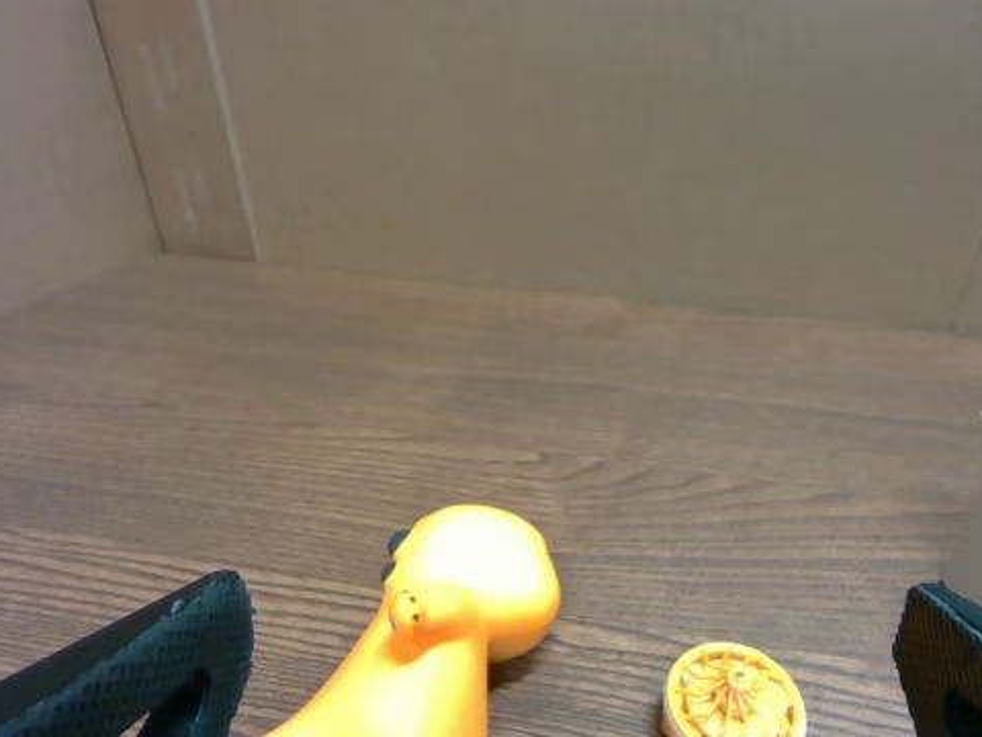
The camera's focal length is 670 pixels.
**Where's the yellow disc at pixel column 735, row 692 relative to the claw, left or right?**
right

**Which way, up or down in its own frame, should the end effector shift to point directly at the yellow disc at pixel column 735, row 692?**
down

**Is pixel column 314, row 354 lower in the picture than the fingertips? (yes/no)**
no

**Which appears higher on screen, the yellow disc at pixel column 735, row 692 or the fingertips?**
the fingertips

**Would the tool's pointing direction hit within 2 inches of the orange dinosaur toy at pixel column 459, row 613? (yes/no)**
no

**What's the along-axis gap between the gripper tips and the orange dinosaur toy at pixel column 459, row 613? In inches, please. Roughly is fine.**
about 4 inches

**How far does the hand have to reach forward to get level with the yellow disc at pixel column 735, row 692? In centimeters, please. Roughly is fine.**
about 10 centimeters

